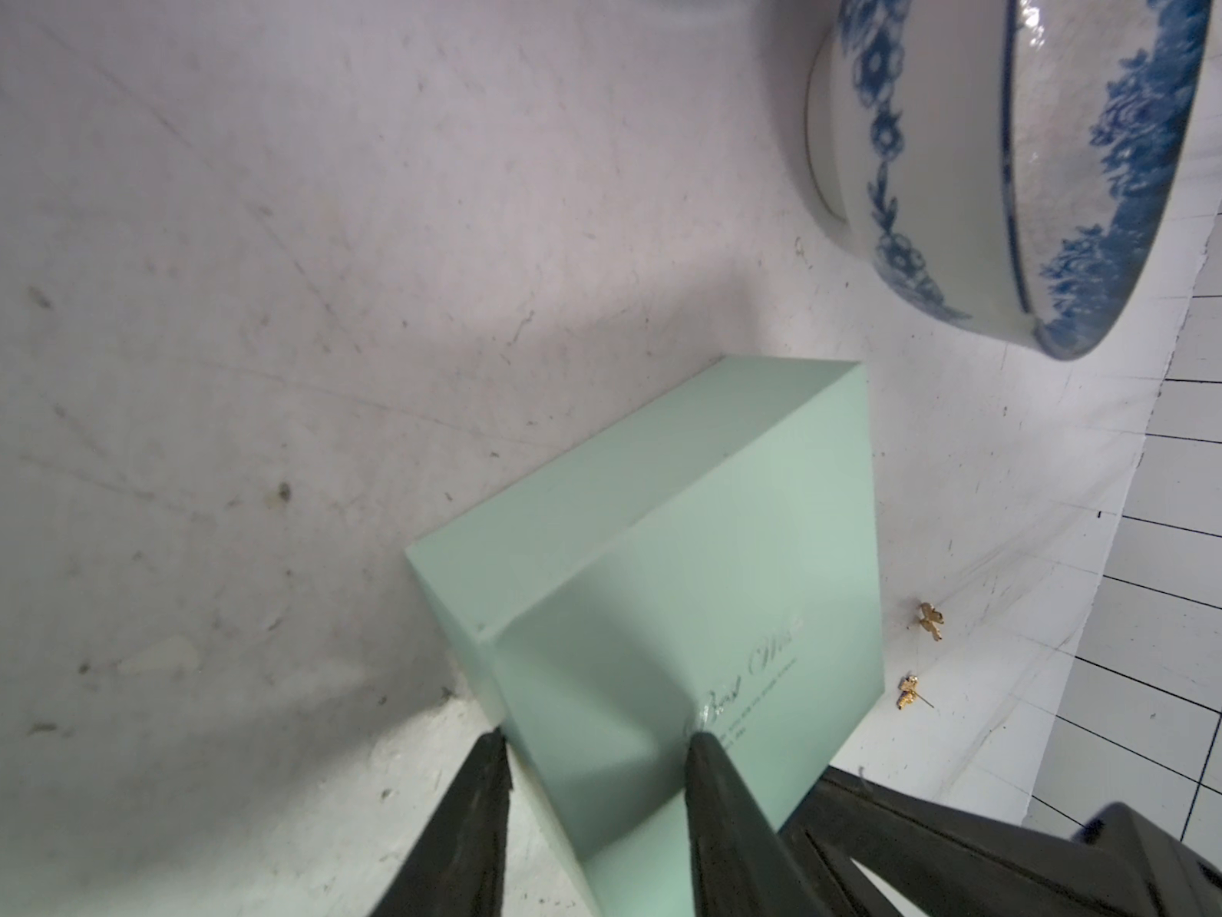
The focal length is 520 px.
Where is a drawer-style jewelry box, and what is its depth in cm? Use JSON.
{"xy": [699, 558], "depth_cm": 8.7}
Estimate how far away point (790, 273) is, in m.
0.137
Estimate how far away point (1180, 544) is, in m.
0.487
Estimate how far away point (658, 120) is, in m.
0.104
